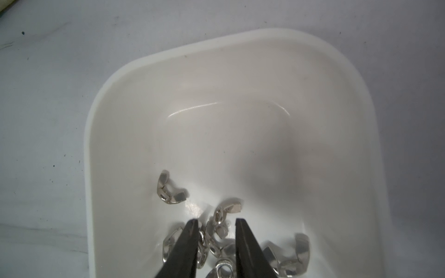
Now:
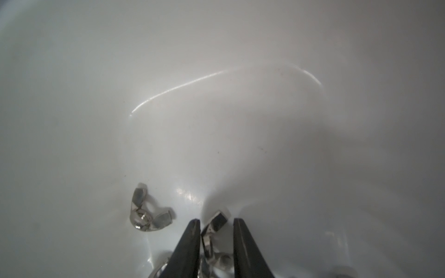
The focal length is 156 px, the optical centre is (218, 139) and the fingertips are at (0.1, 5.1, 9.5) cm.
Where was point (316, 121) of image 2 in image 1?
[287, 138]
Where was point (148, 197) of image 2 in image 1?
[169, 180]
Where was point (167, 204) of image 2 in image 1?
[183, 186]
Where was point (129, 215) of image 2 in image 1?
[156, 191]
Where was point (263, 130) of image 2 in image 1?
[254, 140]
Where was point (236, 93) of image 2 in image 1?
[237, 114]
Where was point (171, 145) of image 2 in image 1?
[190, 144]
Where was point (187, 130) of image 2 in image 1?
[203, 135]
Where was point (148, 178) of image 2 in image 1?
[170, 166]
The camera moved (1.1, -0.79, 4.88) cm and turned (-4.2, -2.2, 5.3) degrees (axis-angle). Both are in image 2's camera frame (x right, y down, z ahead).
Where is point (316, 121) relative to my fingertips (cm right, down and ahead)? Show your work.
In image 1: (287, 138)
Lens distortion: small
Without the rotation = (287, 138) rotated by (4.2, 2.2, -5.3) degrees = (294, 120)
Shift in x = 294 - 316 = -22 px
Pixels from centre = 294 - 218 = 76 px
Depth = (focal length · move right - pixels from centre · move ahead) / shift = (156 · 1.1 - 76 · 4.88) / (-22) = (171.6 - 370.88) / (-22) = -199.28 / (-22) = 9.1 cm
Right of the camera = (x - centre x) · depth / focal length = (316 - 218) · 9.1 / 156 = 5.7 cm
Down from the camera = (y - centre y) · depth / focal length = (121 - 139) · 9.1 / 156 = -1.0 cm
Offset = (right, down, depth) - fingertips = (5.7, -1.0, 9.1) - (0.1, 5.1, 9.5) = (5.6, -6.1, -0.4) cm
Between the fingers? no
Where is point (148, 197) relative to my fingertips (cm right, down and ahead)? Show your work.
In image 1: (169, 180)
Lens distortion: small
Without the rotation = (169, 180) rotated by (4.2, 2.2, -5.3) degrees = (180, 172)
Shift in x = 180 - 148 = 32 px
Pixels from centre = 180 - 218 = -38 px
Depth = (focal length · move right - pixels from centre · move ahead) / shift = (156 · 1.1 - (-38) · 4.88) / 32 = (171.6 - (-185.44)) / 32 = 357.04 / 32 = 11.2 cm
Right of the camera ≈ -5.0 cm
Down from the camera ≈ 3.9 cm
Offset = (right, down, depth) - fingertips = (-5.0, 3.9, 11.2) - (0.1, 5.1, 9.5) = (-5.1, -1.2, 1.7) cm
Between the fingers? no
